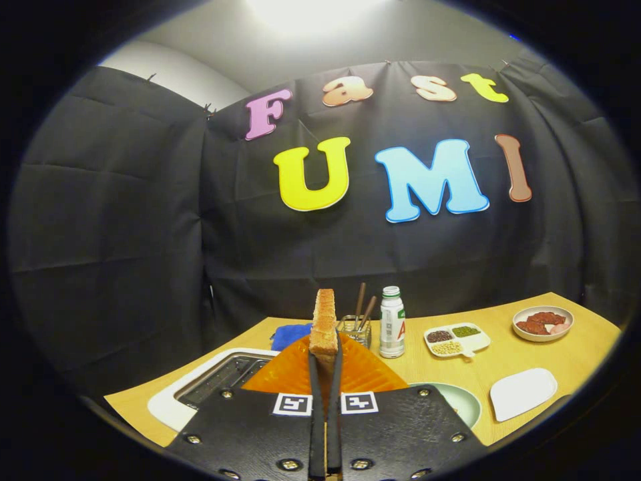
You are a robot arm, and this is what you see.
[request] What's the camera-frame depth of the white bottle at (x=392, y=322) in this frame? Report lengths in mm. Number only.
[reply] 420
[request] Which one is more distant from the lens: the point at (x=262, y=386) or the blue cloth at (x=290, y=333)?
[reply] blue cloth at (x=290, y=333)
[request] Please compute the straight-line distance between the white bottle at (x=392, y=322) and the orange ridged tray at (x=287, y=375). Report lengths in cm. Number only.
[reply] 39.8
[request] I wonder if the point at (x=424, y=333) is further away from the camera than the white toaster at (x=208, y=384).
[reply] yes
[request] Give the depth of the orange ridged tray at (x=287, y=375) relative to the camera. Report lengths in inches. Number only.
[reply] 3.3
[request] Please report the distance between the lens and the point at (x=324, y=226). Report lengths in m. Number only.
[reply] 0.750
